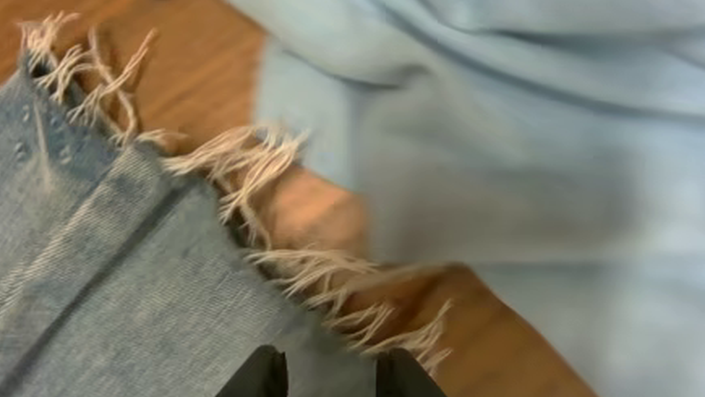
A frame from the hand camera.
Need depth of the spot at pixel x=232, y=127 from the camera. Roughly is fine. 0.16 m
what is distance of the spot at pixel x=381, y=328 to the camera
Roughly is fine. 0.15 m
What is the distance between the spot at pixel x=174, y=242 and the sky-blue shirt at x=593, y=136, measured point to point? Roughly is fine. 0.12 m
